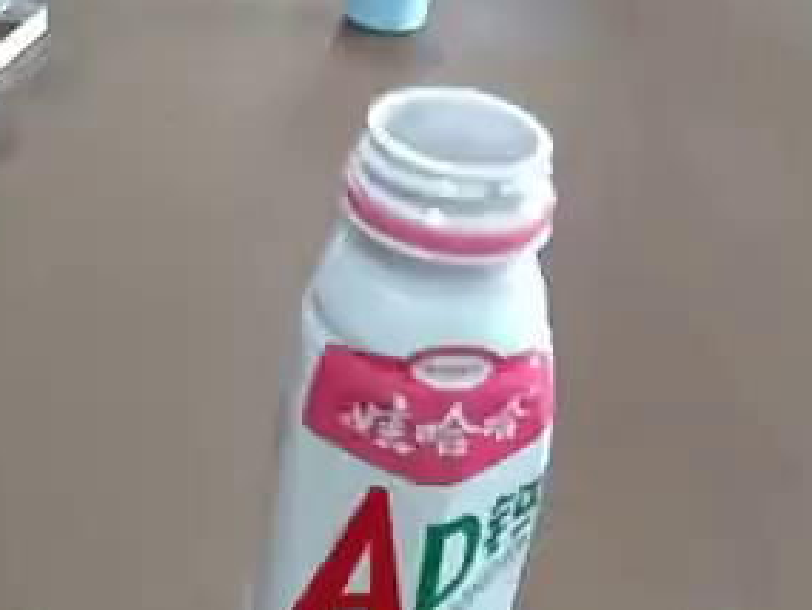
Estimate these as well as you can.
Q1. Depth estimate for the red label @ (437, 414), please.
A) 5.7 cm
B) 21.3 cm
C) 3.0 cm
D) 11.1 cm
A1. B

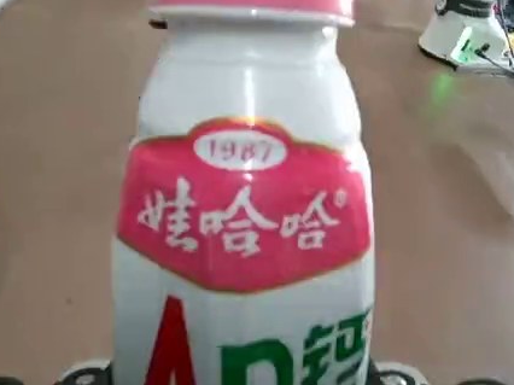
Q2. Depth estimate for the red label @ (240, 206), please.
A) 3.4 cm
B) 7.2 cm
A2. B

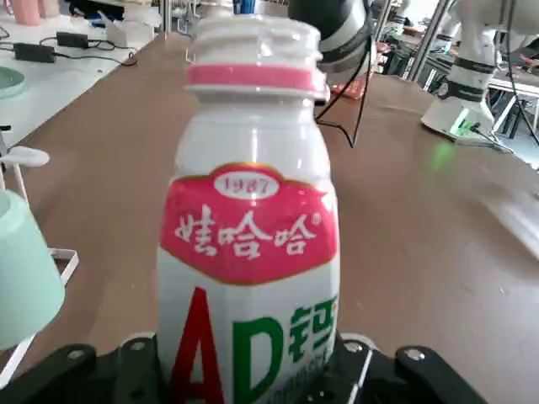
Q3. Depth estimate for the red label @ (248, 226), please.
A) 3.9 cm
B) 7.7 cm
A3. B

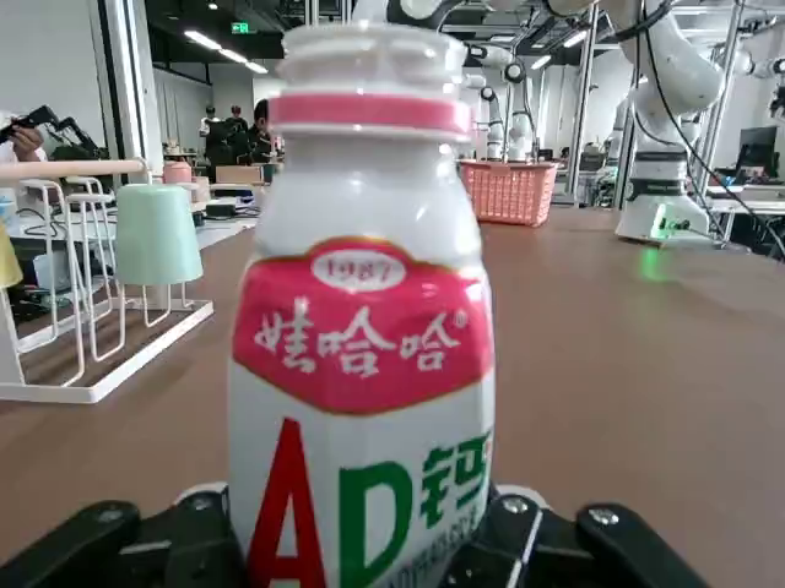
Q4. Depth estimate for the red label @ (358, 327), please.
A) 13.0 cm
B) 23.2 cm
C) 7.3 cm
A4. C

